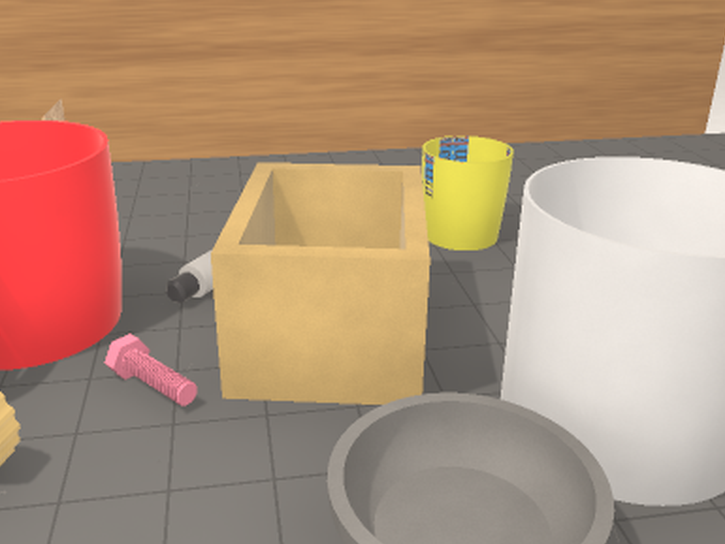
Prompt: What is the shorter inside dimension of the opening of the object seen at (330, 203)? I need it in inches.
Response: 2.4 inches.

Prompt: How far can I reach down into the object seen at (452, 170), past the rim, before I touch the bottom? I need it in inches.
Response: 1.9 inches.

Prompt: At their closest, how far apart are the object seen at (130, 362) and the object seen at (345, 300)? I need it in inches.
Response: 0.4 inches.

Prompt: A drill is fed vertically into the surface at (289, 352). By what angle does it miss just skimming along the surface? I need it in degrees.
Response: 0°.

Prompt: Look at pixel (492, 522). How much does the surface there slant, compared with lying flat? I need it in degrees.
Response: 0°.

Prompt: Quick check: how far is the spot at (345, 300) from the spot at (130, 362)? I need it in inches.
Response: 3.8 inches.

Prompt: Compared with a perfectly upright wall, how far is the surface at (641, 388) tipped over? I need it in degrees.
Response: 0°.

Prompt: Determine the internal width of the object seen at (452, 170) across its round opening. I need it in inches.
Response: 1.9 inches.

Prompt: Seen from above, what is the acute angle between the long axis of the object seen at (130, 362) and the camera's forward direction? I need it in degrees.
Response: 51°.

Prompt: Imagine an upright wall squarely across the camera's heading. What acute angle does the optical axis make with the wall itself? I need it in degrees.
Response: 63°.

